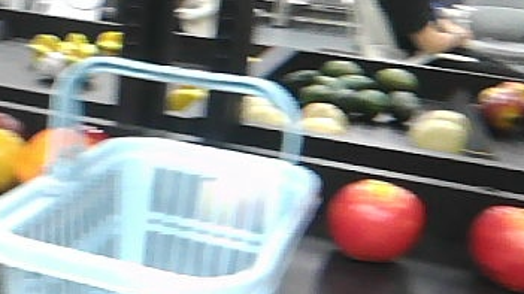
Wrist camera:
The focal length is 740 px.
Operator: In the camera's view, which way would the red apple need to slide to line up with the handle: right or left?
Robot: left
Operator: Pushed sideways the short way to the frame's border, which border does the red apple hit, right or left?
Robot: right
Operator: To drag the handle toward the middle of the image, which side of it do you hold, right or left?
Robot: right
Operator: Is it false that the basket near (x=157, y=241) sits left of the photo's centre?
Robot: no
